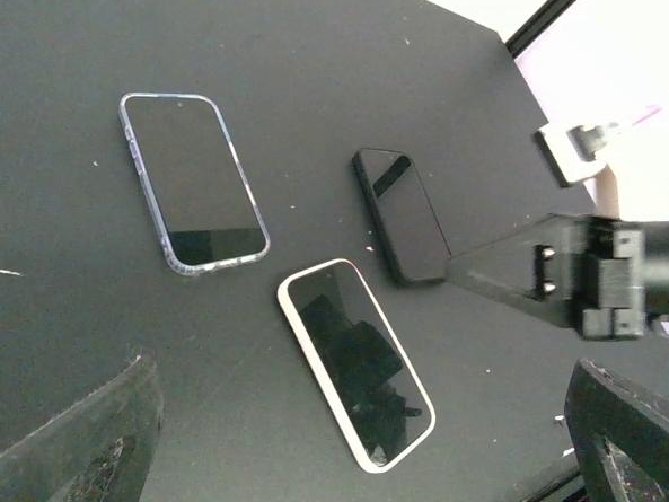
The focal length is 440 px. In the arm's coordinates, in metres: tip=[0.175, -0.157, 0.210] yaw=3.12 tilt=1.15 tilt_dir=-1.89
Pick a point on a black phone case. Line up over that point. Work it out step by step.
Black phone case: at (397, 271)
Going straight down, the gripper lands at: (159, 475)
Offset right in the image ≈ 0.156 m
Offset up in the image ≈ 0.173 m
Image right, in the arm's axes = (cos(yaw), sin(yaw)) = (cos(3.12), sin(3.12)) = (-1.000, 0.022)
Image up, in the arm's axes = (-sin(yaw), cos(yaw)) = (-0.022, -1.000)
Move = offset right × image right + offset up × image up = 0.156 × (-1.000, 0.022) + 0.173 × (-0.022, -1.000) = (-0.160, -0.170) m
New position = tip + move = (0.175, -0.157) + (-0.160, -0.170) = (0.015, -0.327) m
Distance to move = √((-0.160)² + (-0.170)²) = 0.233 m
Lined up already (within 0.02 m)? 0.233 ≥ 0.02, so no
